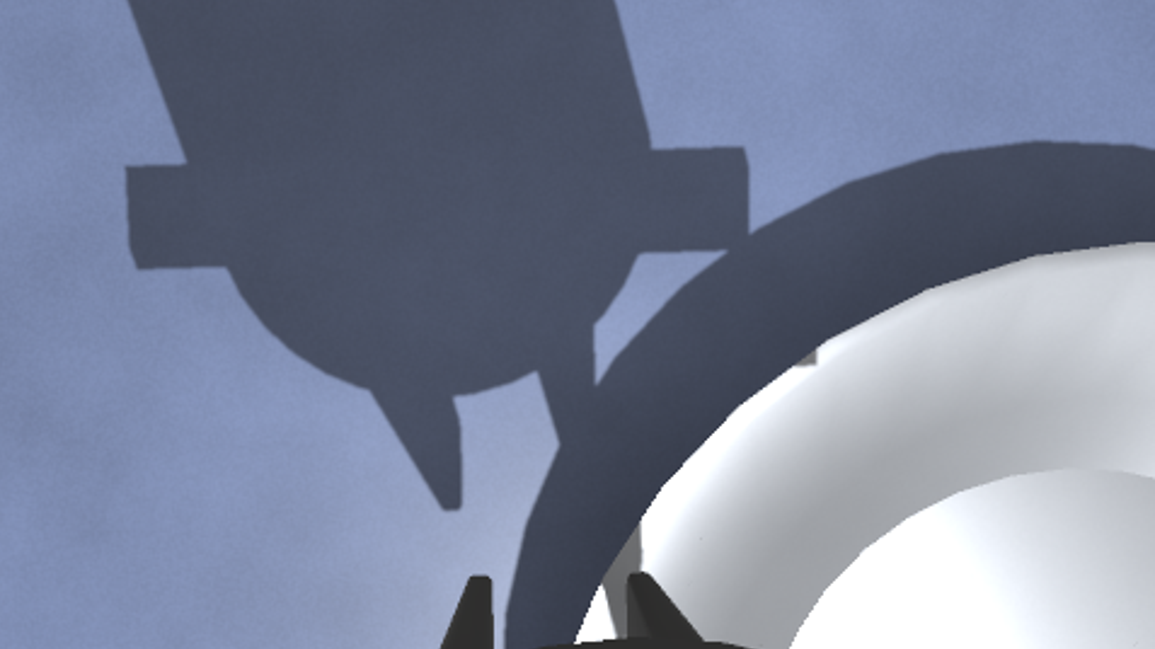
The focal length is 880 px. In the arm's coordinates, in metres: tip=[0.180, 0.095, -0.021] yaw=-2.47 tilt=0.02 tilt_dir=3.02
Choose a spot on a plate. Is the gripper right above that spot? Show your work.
Plate: pixel (955, 531)
Spot straight below the gripper: (546, 554)
Error right in the picture ≈ 0.071 m
Error up in the picture ≈ 0.005 m
Picture right, in the arm's axes = (cos(yaw), sin(yaw)) = (cos(-2.47), sin(-2.47)) = (-0.783, -0.622)
Picture up, in the arm's axes = (-sin(yaw), cos(yaw)) = (0.622, -0.783)
Move = error right * picture right + error up * picture up = 0.071 * (-0.783, -0.622) + 0.005 * (0.622, -0.783) = (-0.052, -0.048) m
Goal = tip + move = (0.180, 0.095) + (-0.052, -0.048) = (0.128, 0.047) m
Length of the move = sqrt((-0.052)^2 + (-0.048)^2) = 0.071 m
Lined up (within 0.02 m)? 0.071 >= 0.02, so no
